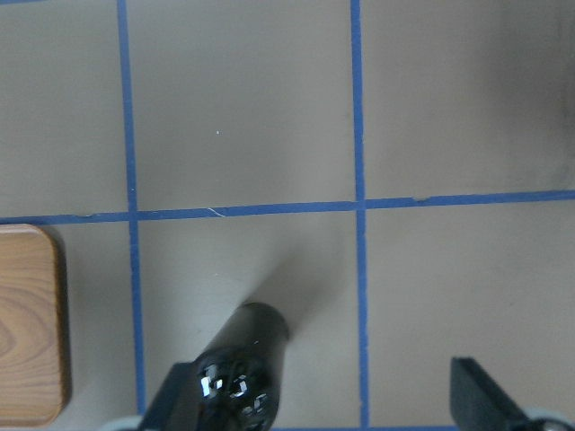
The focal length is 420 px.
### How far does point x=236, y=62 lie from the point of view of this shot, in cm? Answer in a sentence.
From the viewpoint of this photo, point x=236, y=62 is 44 cm away.

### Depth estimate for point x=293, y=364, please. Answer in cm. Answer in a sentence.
The camera is separated from point x=293, y=364 by 45 cm.

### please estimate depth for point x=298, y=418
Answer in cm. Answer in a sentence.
The estimated depth of point x=298, y=418 from the camera is 45 cm.

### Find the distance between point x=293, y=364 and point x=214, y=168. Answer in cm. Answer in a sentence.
A straight line from point x=293, y=364 to point x=214, y=168 would be 23 cm long.

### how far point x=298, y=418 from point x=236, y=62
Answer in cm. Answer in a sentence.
The real-world distance between point x=298, y=418 and point x=236, y=62 is approximately 38 cm.

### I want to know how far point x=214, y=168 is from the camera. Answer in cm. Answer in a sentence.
Measured from the camera, point x=214, y=168 is 44 cm away.

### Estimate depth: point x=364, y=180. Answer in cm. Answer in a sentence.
In camera coordinates, point x=364, y=180 has a depth of 44 cm.

